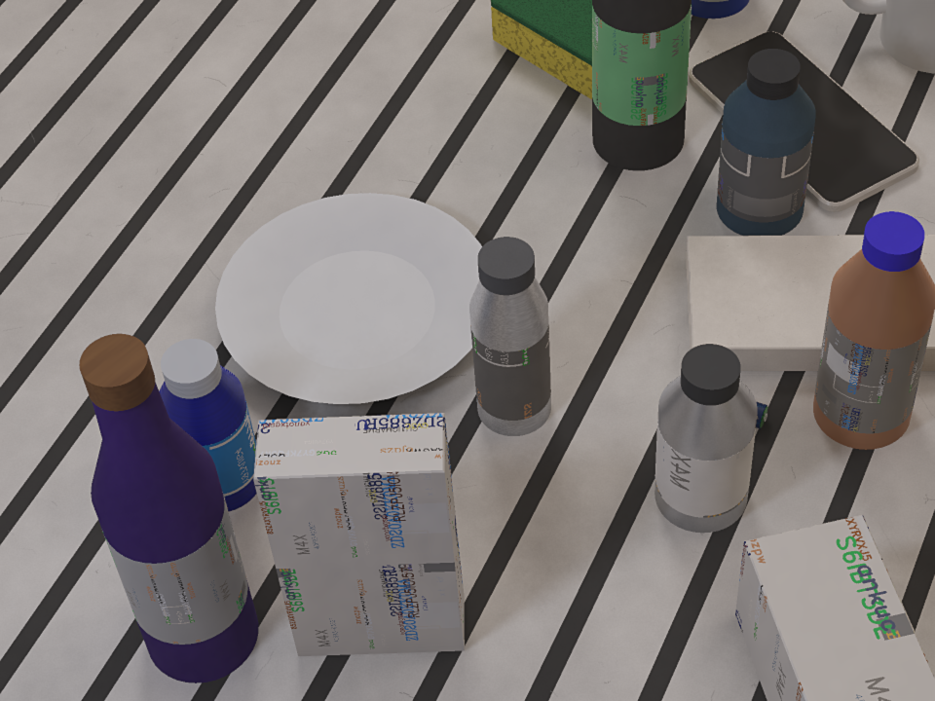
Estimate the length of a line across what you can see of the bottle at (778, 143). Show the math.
Actual span ≈ 5.4 cm
Edges: (721, 138), (812, 146)
Span in the image = √((812 - 721)² + (146 - 138)²) = 91 px
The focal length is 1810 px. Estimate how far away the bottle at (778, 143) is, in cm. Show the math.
Depth = focal length × actual span / span in the image = 1810 × 5.4 / 91 = 107.4 cm
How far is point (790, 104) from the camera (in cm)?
105.4
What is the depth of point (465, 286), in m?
1.094
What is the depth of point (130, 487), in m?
0.825
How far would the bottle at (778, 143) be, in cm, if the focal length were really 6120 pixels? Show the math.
Depth = focal length × actual span / span in the image = 6120 × 5.4 / 91 = 363.2 cm
